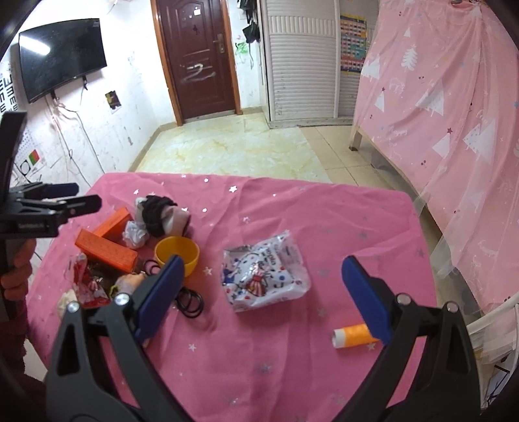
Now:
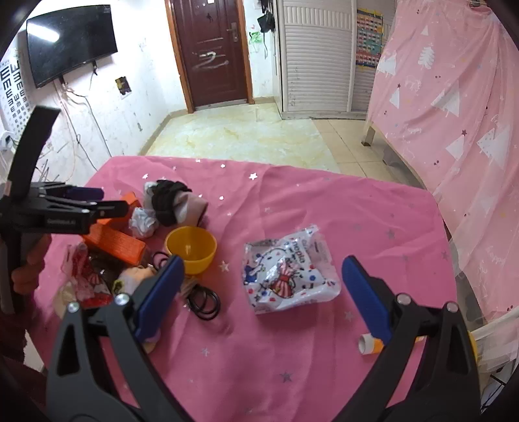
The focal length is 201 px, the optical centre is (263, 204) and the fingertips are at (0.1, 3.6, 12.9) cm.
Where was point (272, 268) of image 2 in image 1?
[247, 271]
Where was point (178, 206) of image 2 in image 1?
[165, 219]
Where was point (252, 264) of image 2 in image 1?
[230, 268]
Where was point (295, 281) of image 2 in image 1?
[267, 281]
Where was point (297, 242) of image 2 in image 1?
[269, 247]
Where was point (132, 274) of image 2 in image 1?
[127, 279]
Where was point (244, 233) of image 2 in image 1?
[225, 241]
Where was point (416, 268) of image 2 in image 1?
[389, 267]
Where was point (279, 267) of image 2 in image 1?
[252, 269]
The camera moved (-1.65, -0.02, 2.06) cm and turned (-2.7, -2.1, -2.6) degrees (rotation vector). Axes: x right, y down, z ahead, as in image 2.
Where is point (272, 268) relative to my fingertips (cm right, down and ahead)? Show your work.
Same point in image 1: (247, 271)
Lens distortion: too large to triangulate
Depth by eye ≈ 14.1 cm
Right of the camera ≈ 0.7 cm
Down from the camera ≈ 4.7 cm
Offset = (right, down, depth) - fingertips = (0.7, 4.7, 14.1) - (0.1, 3.6, 12.9) = (0.6, 1.1, 1.2) cm
If I closed now, would that point be between the fingertips? maybe
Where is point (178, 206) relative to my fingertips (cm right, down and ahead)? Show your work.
Same point in image 1: (165, 219)
Lens distortion: small
Without the rotation = (165, 219) rotated by (2.7, 2.1, 2.6) degrees = (174, 205)
Parallax in x = 174 - 178 = -4 px, too small to triangulate
Depth by eye ≈ 17.3 cm
Right of the camera ≈ -7.8 cm
Down from the camera ≈ 0.2 cm
Offset = (right, down, depth) - fingertips = (-7.8, 0.2, 17.3) - (0.1, 3.6, 12.9) = (-7.9, -3.4, 4.4) cm
If I closed now, would that point be between the fingertips? no
